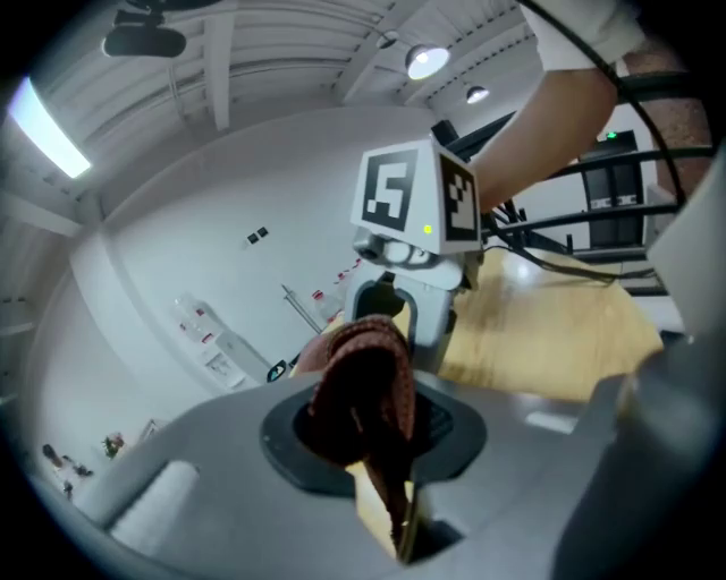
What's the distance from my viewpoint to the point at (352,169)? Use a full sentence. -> The distance from the camera to the point at (352,169) is 192 cm.
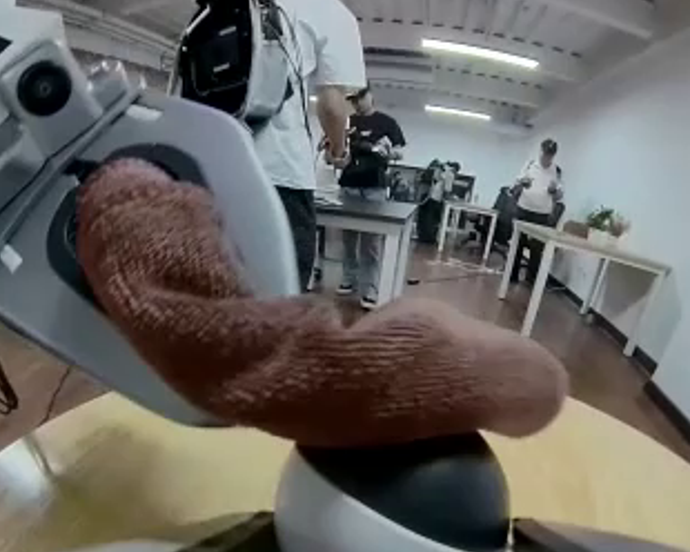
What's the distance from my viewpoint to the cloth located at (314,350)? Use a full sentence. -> The distance from the camera to the cloth located at (314,350) is 6 cm.
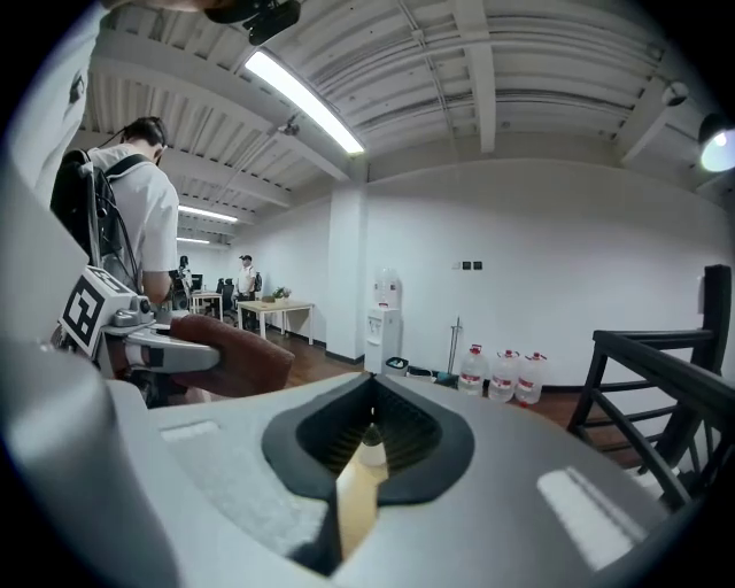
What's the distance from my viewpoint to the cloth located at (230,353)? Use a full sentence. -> The distance from the camera to the cloth located at (230,353) is 14 cm.
